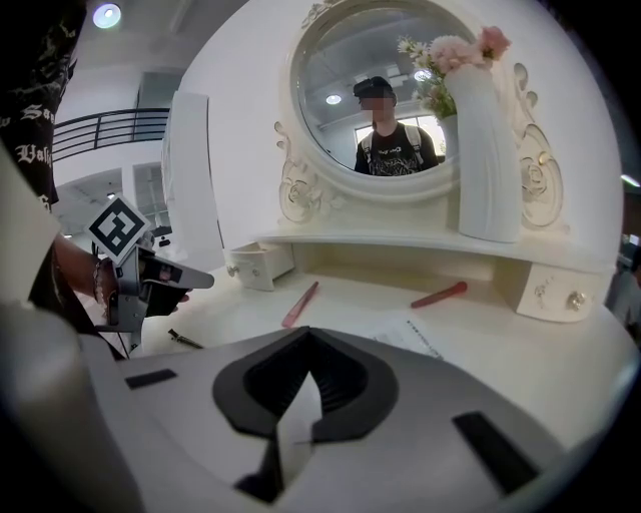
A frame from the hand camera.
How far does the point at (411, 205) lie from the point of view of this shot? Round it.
around 10 inches
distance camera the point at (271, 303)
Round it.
around 9 inches
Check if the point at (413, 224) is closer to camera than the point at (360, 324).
no
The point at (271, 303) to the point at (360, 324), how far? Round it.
around 6 inches
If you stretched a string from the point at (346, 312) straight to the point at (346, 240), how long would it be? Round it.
around 4 inches
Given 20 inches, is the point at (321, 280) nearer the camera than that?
yes
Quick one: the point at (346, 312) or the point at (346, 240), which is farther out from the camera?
the point at (346, 240)
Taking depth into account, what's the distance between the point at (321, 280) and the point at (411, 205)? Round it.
around 9 inches
